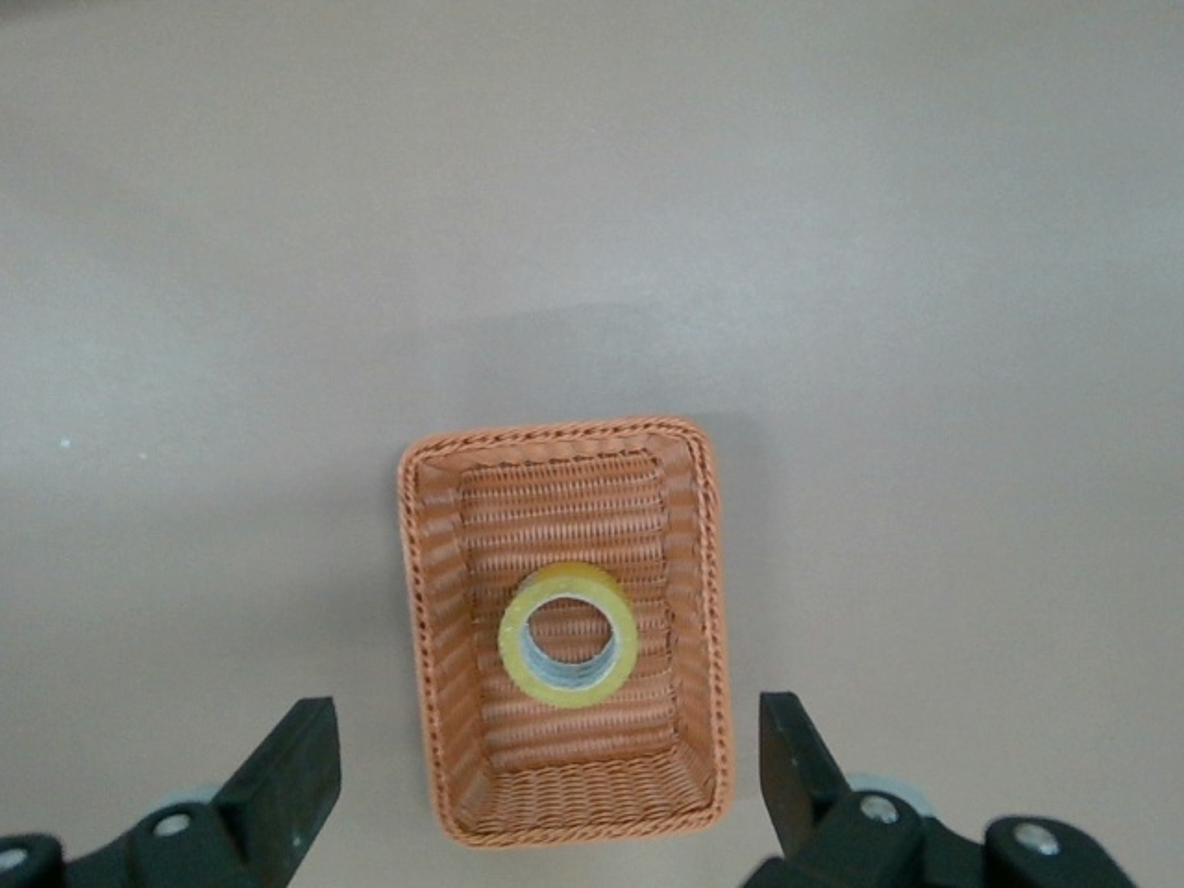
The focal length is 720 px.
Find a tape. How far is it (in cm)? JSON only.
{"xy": [576, 692], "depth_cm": 57.5}
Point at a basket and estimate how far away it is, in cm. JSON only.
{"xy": [579, 822], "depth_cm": 58.1}
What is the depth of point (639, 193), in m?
0.581
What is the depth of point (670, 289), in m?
0.591
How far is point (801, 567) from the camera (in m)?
0.616
